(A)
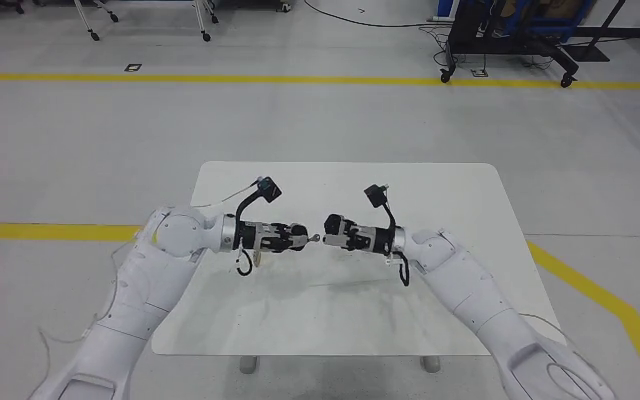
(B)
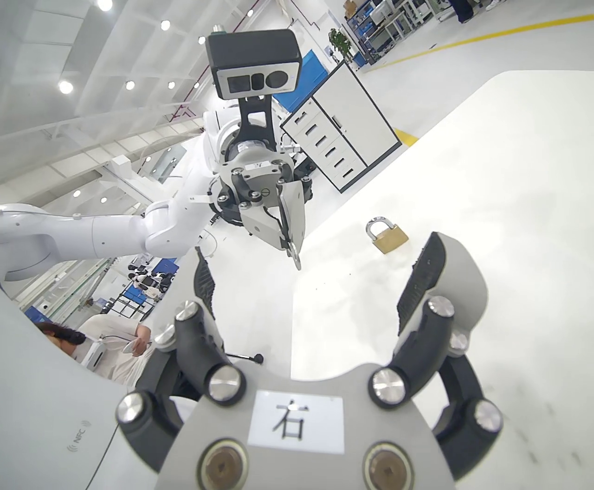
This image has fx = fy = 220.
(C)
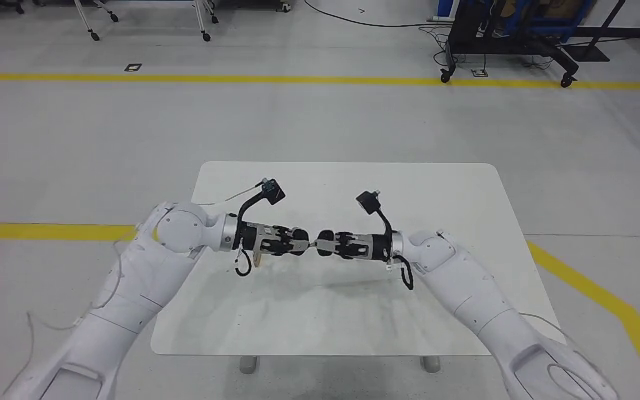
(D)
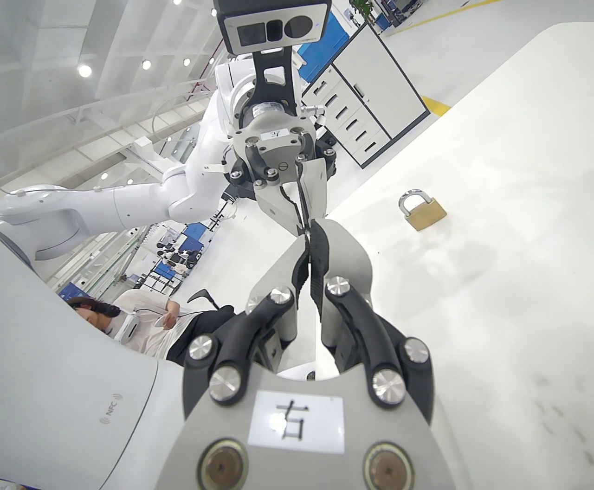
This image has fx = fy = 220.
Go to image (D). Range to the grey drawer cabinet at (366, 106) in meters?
Approx. 1.90 m
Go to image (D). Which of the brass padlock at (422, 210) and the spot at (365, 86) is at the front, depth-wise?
The brass padlock at (422, 210)
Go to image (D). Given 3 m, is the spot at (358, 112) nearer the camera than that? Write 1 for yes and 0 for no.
1
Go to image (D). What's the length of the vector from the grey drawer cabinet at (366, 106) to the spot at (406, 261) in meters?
Approx. 2.02 m
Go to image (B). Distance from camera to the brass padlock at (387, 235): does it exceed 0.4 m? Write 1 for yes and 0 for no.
0
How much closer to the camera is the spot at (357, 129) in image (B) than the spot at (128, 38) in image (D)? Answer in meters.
1.30 m
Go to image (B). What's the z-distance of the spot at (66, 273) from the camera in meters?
Approx. 3.97 m
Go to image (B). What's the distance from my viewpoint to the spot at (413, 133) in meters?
Approx. 2.15 m
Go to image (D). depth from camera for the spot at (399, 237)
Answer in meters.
Approx. 0.34 m
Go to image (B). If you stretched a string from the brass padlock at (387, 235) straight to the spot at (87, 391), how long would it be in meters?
Approx. 0.51 m
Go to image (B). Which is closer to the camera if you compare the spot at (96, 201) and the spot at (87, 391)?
The spot at (87, 391)
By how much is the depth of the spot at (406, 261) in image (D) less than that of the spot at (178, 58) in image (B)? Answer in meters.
4.44 m
